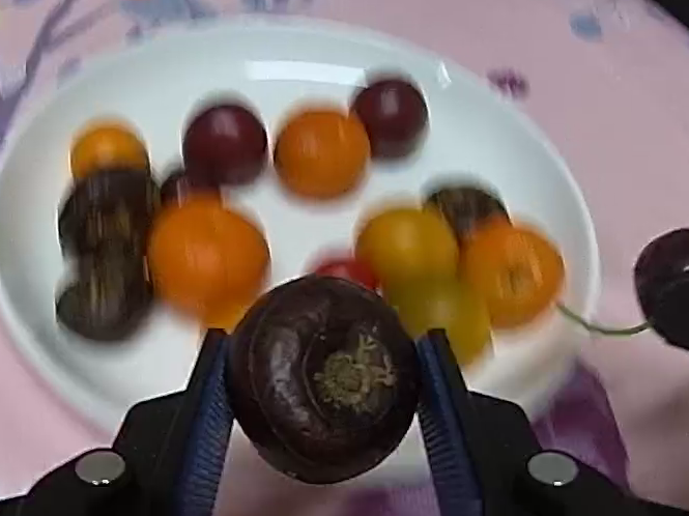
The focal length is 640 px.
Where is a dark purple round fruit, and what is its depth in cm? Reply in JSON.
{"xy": [323, 363], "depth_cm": 10.3}
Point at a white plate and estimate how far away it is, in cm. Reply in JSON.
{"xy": [271, 63], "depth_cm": 34.5}
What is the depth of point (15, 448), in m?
0.19
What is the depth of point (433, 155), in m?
0.33
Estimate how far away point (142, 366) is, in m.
0.22
